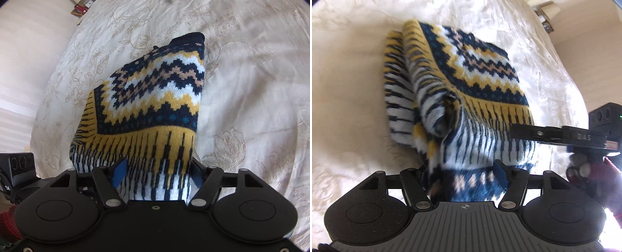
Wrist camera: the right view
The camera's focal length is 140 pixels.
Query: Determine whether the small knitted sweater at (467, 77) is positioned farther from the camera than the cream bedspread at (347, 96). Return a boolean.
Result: true
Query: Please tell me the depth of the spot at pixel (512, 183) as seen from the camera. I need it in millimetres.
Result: About 79 mm from the camera.
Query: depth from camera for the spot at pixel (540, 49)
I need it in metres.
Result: I'd estimate 0.526 m.
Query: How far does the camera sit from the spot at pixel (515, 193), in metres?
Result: About 0.068 m.
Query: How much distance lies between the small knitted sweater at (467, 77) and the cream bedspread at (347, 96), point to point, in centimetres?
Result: Approximately 14.3 cm.
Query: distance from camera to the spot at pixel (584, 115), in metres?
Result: Around 0.500 m.
